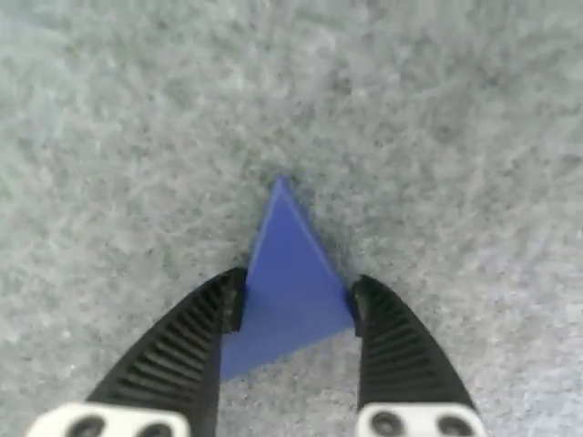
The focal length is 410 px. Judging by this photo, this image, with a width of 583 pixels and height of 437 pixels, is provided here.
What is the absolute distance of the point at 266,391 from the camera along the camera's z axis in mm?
136

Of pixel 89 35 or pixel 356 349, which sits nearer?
pixel 89 35

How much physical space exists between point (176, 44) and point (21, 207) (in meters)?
0.060

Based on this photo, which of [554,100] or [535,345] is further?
[535,345]

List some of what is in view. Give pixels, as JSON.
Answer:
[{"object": "blue wooden triangle", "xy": [283, 237]}]

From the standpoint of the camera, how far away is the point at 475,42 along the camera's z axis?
0.327ft

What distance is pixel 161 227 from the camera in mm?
114

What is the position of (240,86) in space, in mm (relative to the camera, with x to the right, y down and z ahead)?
(-11, -31, 102)

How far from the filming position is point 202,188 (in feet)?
0.363

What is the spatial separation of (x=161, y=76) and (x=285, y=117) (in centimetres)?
3.1

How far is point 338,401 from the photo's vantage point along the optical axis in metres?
0.138

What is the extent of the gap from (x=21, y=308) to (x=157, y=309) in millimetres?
39

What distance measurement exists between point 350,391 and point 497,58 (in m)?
0.108

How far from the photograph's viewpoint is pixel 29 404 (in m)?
0.135

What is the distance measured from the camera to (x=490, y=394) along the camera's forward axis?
0.458 ft

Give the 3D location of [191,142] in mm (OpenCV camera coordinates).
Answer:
(-24, -18, 106)

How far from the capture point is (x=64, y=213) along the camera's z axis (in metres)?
0.112
